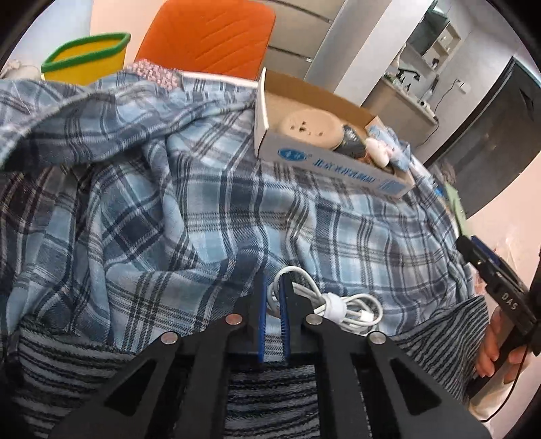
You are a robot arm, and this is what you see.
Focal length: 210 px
Q: How much greater is the camera distance to the round tan plush at 310,127 than to the blue plaid shirt at 152,203? Round it. Say it as you would aloud.
A: three inches
Q: Using depth, how far is the blue plaid shirt at 152,203 from the box at 337,171? Round it. Say it as you would aloud.
A: eight inches
Q: Tell me how far it is between the round tan plush at 310,127 and pixel 128,181. Round it. Say it as you would aloud.
A: eight inches
